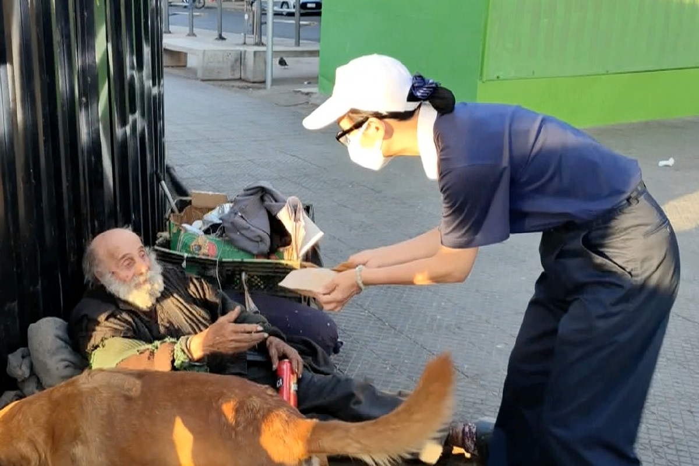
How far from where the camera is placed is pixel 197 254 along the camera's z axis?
416cm

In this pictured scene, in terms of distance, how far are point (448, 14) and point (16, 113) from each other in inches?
287

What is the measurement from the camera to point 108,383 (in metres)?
2.50

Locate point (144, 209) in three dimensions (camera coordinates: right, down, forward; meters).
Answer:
(-1.31, -0.15, 5.05)

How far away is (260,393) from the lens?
8.11ft

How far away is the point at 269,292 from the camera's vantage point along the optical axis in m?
4.17

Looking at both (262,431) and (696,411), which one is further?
(696,411)

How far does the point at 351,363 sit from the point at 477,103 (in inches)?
71.5

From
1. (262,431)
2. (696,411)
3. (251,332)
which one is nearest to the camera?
(262,431)

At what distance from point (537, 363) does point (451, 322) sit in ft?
5.46

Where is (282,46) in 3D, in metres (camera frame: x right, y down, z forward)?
(-1.36, -3.78, 15.95)

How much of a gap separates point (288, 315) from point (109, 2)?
194 cm

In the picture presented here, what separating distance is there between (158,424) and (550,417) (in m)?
1.28

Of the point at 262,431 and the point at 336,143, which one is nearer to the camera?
the point at 262,431

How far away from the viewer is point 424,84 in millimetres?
2566

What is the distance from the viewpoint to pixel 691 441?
3.46m

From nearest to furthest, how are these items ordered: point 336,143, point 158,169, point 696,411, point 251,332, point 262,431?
point 262,431 → point 251,332 → point 696,411 → point 158,169 → point 336,143

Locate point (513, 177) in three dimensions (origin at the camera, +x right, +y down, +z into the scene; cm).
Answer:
(53, -18, 253)

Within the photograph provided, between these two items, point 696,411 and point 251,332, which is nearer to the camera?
point 251,332

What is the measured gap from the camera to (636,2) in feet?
33.7

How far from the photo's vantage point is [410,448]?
223 cm

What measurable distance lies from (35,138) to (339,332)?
1.96 metres

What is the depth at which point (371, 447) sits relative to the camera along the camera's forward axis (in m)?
2.24
